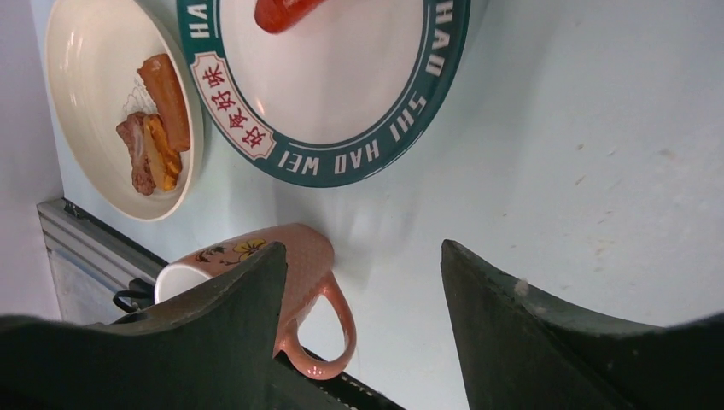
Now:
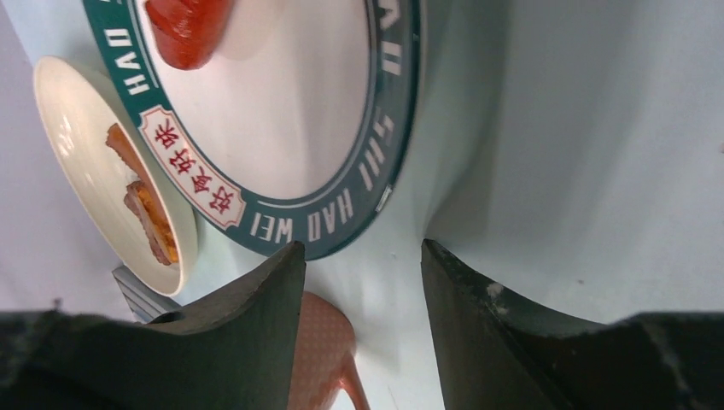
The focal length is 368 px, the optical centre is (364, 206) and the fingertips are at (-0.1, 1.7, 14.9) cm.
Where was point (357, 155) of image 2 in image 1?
[389, 118]
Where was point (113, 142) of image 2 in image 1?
[144, 71]
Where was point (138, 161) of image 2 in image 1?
[173, 91]
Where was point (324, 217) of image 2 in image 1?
[351, 158]
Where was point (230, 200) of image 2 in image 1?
[262, 138]
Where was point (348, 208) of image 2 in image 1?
[375, 152]
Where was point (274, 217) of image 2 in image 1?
[302, 155]
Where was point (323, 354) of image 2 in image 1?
[309, 271]
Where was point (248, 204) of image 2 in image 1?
[279, 144]
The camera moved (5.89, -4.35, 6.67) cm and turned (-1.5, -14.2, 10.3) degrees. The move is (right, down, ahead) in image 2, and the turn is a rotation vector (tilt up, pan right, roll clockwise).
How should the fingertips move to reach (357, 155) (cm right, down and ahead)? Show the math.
Same point in image 1: (389, 118)
Lens distortion: small
Corrected for the turn = (389, 118) rotated by (1.5, 14.2, -10.3) degrees = (466, 92)
Parallax in x = 466 − 357 = 109 px
Pixels from centre = 466 − 364 = 102 px
Depth = (focal length × move right − pixels from centre × move ahead) / parallax = (368 × 5.89 − 102 × 6.67) / 109 = (2167.52 − 680.34) / 109 = 1487.18 / 109 = 13.6 cm
Right of the camera = (x − centre x) × depth / focal length = (357 − 364) × 13.6 / 368 = -0.3 cm
Down from the camera = (y − centre y) × depth / focal length = (155 − 206) × 13.6 / 368 = -1.9 cm
Offset = (right, down, depth) − fingertips = (-0.3, -1.9, 13.6) − (-0.1, 1.7, 14.9) = (-0.2, -3.6, -1.3) cm
Is that point where the fingertips would close? no
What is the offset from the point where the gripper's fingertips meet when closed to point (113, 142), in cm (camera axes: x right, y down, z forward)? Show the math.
Same point in image 1: (144, 71)
Lens distortion: small
Corrected for the turn = (144, 71) rotated by (1.5, 14.2, -10.3) degrees = (234, 105)
Parallax in x = 234 − 113 = 121 px
Pixels from centre = 234 − 364 = -130 px
Depth = (focal length × move right − pixels from centre × move ahead) / parallax = (368 × 5.89 − (-130) × 6.67) / 121 = (2167.52 − (-867.1)) / 121 = 3034.62 / 121 = 25.1 cm
Right of the camera ≈ -17.3 cm
Down from the camera ≈ -4.4 cm
Offset = (right, down, depth) − fingertips = (-17.3, -4.4, 25.1) − (-0.1, 1.7, 14.9) = (-17.2, -6.1, 10.2) cm
Is that point where the fingertips would close? no
